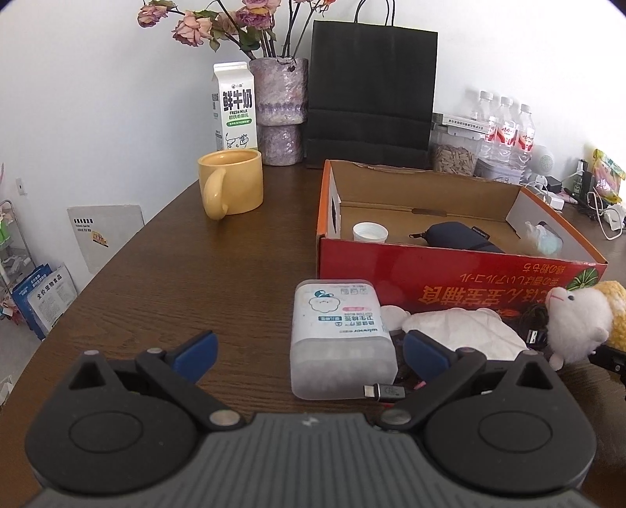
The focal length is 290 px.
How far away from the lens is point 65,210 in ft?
2.832

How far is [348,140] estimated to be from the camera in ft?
1.841

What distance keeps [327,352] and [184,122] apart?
0.742m

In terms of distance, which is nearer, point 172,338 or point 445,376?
point 445,376

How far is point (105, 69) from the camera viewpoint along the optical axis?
0.566m

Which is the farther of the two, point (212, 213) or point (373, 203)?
point (373, 203)

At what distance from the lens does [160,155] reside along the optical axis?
0.724 metres

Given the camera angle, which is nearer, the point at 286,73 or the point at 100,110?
the point at 286,73

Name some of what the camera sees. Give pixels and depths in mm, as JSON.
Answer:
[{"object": "frosted cotton-swab box", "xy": [340, 340], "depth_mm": 170}]

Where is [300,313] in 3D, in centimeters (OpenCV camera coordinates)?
(-0.7, 3.5, 19.1)

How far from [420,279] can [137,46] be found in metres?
0.889

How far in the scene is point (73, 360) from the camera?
0.600 feet

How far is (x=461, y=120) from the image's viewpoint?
451 millimetres

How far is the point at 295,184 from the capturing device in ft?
1.684

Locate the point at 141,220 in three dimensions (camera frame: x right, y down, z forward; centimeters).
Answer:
(-56.9, -13.6, 85.5)

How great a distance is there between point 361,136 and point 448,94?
0.271 m

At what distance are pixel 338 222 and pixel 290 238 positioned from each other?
0.200 feet

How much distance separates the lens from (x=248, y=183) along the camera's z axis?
392 millimetres
